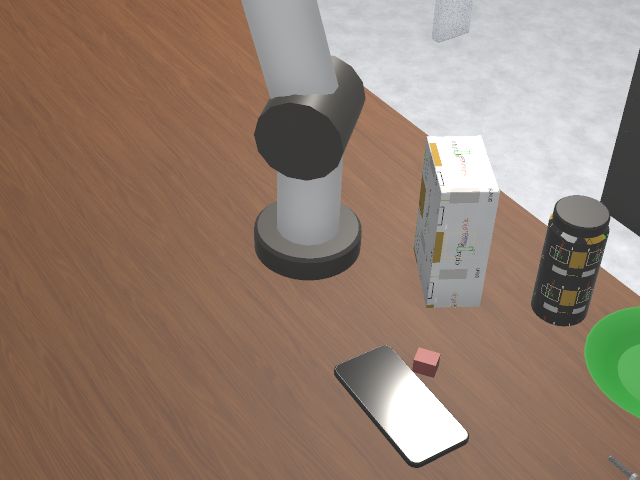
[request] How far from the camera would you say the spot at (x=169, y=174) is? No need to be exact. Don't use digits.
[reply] One hundred thirty-nine centimetres.
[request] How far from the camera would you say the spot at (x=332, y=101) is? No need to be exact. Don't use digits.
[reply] One hundred eleven centimetres.
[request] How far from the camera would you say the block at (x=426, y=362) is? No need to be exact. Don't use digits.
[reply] One hundred eleven centimetres.
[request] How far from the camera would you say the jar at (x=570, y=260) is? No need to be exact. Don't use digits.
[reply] One hundred twelve centimetres.
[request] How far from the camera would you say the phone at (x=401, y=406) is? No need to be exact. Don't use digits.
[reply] One hundred eight centimetres.
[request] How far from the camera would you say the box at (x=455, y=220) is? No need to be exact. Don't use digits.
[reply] One hundred twelve centimetres.
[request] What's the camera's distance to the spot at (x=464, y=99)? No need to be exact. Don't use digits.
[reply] Three hundred two centimetres.
